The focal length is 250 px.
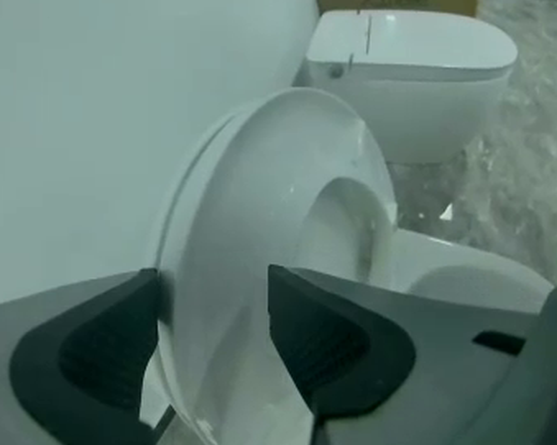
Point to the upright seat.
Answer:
(248, 235)

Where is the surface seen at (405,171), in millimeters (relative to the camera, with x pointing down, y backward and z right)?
(-180, -994, 515)

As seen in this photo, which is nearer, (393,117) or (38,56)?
(38,56)

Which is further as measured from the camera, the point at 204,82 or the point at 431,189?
the point at 431,189

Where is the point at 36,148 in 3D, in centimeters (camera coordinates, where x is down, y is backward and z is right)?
(-7.4, -20.8, -29.7)

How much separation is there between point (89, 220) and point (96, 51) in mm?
262

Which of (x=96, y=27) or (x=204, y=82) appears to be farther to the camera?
(x=204, y=82)

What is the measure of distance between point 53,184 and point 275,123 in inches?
12.68

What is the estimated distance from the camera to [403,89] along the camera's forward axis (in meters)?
0.67

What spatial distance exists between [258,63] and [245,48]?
8.5 cm

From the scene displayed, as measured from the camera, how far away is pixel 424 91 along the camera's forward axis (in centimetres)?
65.2

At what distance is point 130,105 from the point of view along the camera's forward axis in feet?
1.03

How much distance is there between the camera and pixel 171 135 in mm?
418

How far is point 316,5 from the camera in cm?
97.9

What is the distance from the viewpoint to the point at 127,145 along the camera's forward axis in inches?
13.22

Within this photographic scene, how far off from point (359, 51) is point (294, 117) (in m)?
0.71

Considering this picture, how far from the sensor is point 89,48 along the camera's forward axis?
0.22 metres

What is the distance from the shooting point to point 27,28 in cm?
13.2
